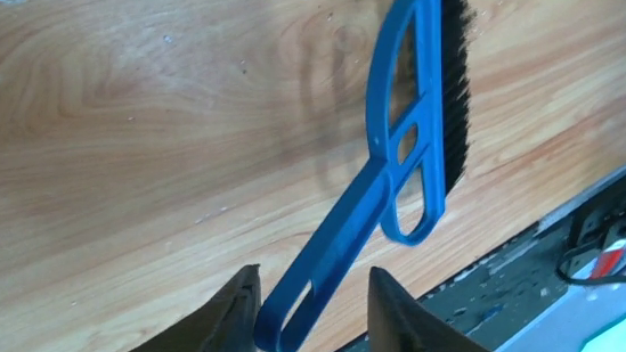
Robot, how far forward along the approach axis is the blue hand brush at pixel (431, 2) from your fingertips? That'd be 0.093 meters.
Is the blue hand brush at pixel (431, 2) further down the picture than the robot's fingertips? No.
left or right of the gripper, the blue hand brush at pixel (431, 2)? The answer is right.
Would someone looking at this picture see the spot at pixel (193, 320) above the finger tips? No.
